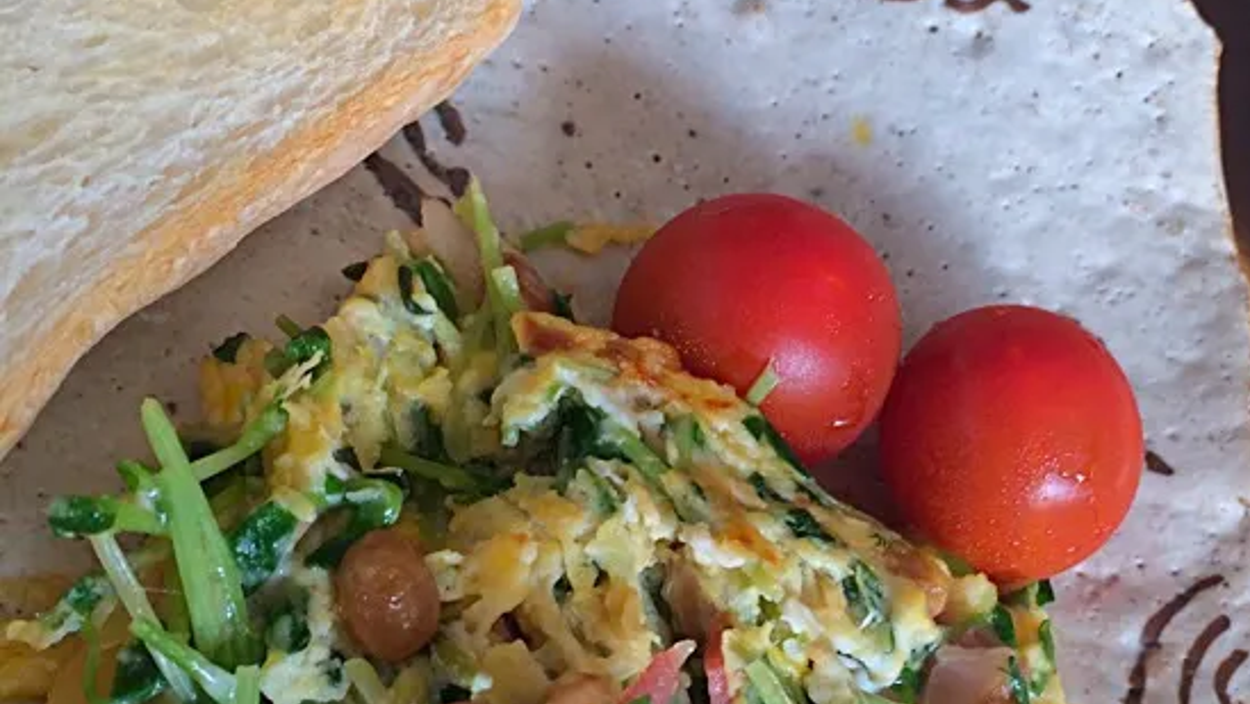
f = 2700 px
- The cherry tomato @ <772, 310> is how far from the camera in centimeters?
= 28
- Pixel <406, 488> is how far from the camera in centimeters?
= 26
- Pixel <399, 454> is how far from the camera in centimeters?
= 26
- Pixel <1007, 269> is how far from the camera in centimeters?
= 31
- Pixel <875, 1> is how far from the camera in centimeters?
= 32
